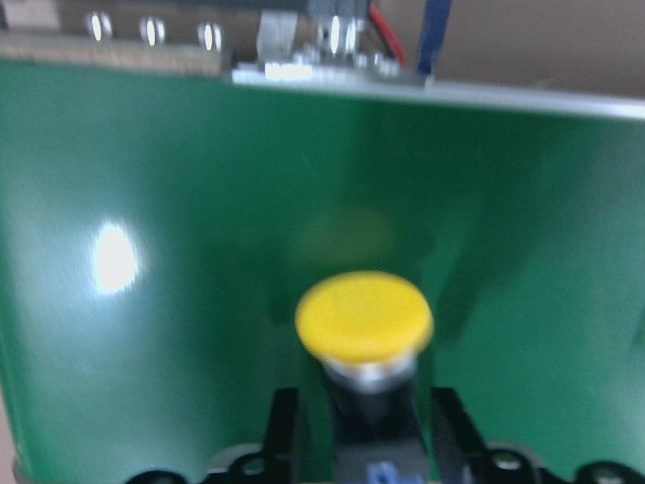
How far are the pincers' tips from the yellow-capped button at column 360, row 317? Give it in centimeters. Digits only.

4.2

